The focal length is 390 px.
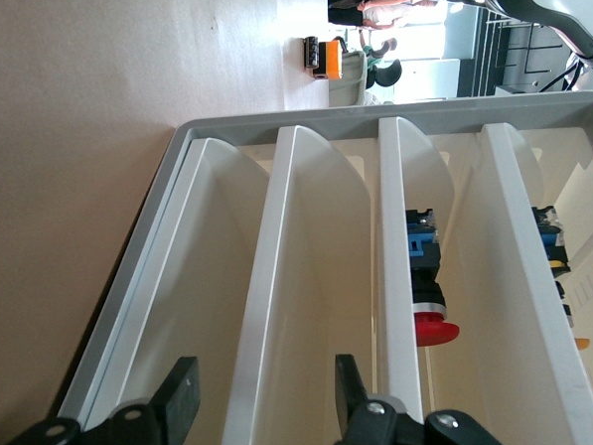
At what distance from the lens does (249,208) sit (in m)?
0.29

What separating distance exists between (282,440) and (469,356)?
5.28 inches

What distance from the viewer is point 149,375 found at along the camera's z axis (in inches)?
7.24

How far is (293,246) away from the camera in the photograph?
0.772ft

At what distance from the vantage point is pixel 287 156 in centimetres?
24.3

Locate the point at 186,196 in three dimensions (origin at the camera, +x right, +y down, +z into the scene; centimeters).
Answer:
(-6.8, -1.6, 23.5)

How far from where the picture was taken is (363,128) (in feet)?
0.86

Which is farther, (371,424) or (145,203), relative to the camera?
(145,203)

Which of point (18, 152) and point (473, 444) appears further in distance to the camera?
point (18, 152)

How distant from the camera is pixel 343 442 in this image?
0.09 meters

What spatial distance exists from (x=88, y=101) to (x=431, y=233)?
0.20 meters

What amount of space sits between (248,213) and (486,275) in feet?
0.56

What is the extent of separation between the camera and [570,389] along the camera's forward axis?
14.8cm

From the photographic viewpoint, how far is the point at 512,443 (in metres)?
0.18

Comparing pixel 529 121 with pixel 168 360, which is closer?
pixel 168 360

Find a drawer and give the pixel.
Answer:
[300,315]

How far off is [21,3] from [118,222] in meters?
0.10

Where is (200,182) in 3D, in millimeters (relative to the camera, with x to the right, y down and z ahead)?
(-63, -26, 251)
